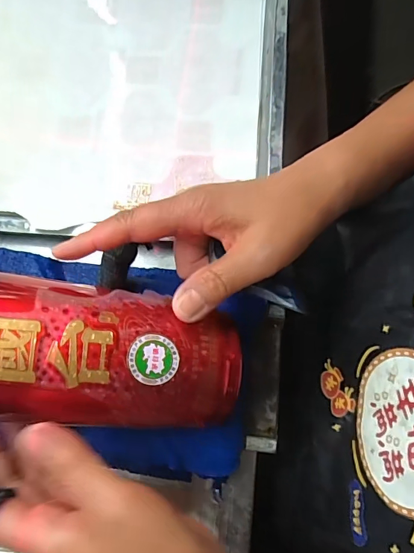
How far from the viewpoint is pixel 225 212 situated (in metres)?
0.23

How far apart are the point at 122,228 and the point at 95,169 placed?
0.539 feet

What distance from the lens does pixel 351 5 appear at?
53.70 inches

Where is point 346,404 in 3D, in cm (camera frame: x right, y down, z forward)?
(9.2, 8.7, 29.0)

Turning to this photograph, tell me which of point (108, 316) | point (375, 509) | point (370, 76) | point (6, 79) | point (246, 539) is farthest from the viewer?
point (370, 76)

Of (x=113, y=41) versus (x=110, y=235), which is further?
(x=113, y=41)

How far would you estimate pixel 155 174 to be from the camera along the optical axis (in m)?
0.37

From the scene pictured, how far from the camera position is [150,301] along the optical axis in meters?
0.24

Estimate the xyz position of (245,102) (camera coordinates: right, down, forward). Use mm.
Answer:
(32, -157, 393)

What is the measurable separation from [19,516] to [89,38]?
0.41 metres

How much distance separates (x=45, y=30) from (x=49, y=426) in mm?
395

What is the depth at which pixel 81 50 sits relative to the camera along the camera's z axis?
40.7cm

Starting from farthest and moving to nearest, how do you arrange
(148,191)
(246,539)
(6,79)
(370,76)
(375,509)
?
(370,76) → (6,79) → (148,191) → (246,539) → (375,509)

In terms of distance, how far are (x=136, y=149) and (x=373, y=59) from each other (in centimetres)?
135.4

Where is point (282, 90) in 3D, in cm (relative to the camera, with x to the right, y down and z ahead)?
(6.0, -15.5, 36.8)

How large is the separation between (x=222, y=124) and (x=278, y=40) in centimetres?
8.8

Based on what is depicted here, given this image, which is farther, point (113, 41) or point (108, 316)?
point (113, 41)

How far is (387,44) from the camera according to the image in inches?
56.71

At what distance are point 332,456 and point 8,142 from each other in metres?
0.38

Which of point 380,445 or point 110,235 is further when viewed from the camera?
point 380,445

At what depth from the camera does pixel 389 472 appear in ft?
0.79

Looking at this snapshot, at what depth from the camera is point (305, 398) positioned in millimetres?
323

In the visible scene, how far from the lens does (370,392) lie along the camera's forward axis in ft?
0.89
